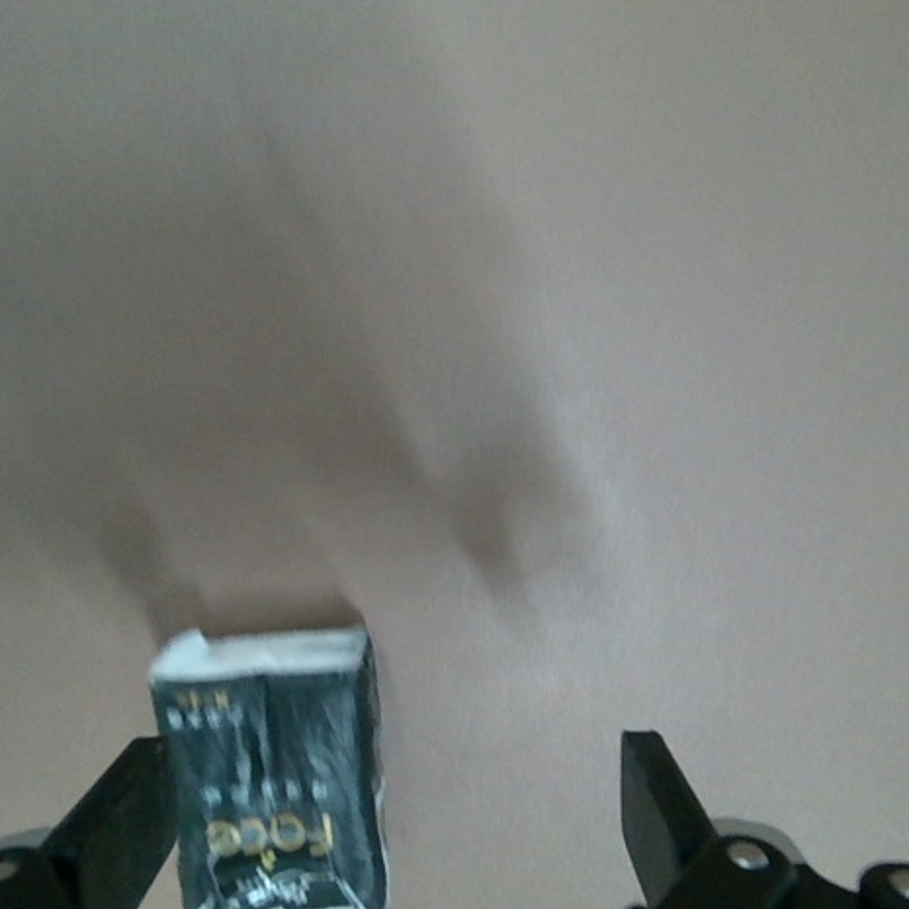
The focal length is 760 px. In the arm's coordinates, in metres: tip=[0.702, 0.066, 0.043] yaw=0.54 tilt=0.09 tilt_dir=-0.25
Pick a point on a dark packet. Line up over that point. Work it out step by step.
Dark packet: at (274, 775)
Going straight down, the gripper lands at: (396, 662)
Gap right in the image ≈ -0.030 m
Gap up in the image ≈ -0.015 m
Image right, in the arm's axes = (cos(yaw), sin(yaw)) = (cos(0.54), sin(0.54)) = (0.858, 0.514)
Image up, in the arm's axes = (-sin(yaw), cos(yaw)) = (-0.514, 0.858)
Move = gap right * image right + gap up * image up = -0.030 * (0.858, 0.514) + (-0.015) * (-0.514, 0.858) = (-0.018, -0.028) m
Goal = tip + move = (0.702, 0.066) + (-0.018, -0.028) = (0.684, 0.038) m
Length of the move = sqrt((-0.018)^2 + (-0.028)^2) = 0.033 m
Lined up before moving (within 0.02 m)? 0.033 >= 0.02, so no
